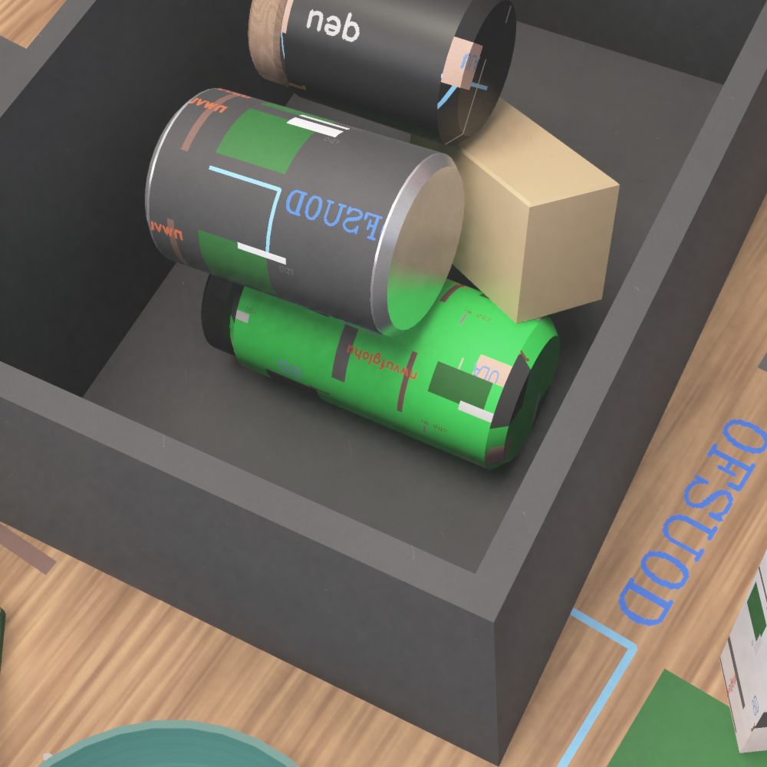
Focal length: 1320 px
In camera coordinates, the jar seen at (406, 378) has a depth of 21.5 inches.
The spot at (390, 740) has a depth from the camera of 21.1 inches.
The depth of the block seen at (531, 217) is 20.3 inches.
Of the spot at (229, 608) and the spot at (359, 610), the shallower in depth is the spot at (359, 610).
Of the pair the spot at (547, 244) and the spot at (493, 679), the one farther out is the spot at (547, 244).
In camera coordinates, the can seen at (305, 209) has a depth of 19.4 inches.
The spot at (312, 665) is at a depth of 21.1 inches.
